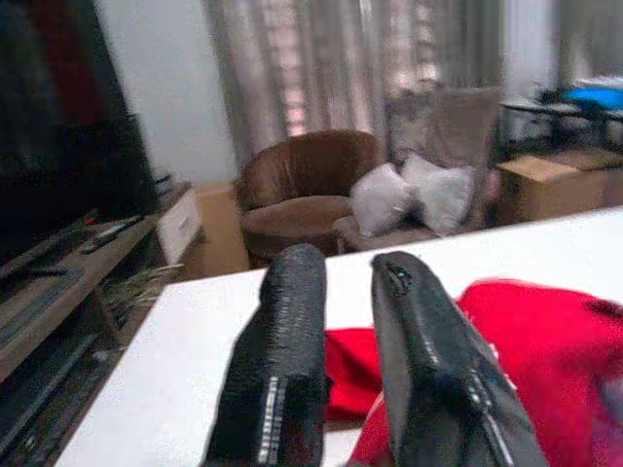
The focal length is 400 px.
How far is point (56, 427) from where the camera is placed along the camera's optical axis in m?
0.79

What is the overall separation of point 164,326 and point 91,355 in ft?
1.75

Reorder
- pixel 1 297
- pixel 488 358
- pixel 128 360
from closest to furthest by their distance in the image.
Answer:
pixel 488 358 → pixel 128 360 → pixel 1 297

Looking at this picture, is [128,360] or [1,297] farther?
[1,297]

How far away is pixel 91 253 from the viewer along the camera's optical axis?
1084 millimetres

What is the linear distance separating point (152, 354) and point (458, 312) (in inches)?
20.96

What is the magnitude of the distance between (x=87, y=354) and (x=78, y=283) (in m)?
0.17

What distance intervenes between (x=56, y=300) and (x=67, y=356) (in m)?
0.13

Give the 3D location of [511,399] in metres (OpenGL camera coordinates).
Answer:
(0.030, -0.025, -0.061)

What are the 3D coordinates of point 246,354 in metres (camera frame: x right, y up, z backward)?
(-0.011, -0.019, -0.062)

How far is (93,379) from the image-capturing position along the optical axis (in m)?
0.90

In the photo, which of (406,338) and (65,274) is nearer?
(406,338)

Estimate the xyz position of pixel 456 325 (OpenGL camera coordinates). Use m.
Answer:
(0.024, -0.015, -0.066)

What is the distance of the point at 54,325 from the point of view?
84.2 centimetres

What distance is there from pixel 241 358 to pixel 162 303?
63.8cm

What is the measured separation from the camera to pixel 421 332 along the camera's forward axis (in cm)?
6.4

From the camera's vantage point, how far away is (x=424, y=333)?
64mm

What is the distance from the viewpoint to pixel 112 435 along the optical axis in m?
0.40

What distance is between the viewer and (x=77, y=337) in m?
0.92

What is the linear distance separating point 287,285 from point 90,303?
1.06m

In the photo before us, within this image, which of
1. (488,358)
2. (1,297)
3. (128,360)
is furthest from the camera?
(1,297)

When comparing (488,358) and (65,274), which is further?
(65,274)

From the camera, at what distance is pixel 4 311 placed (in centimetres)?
86.8
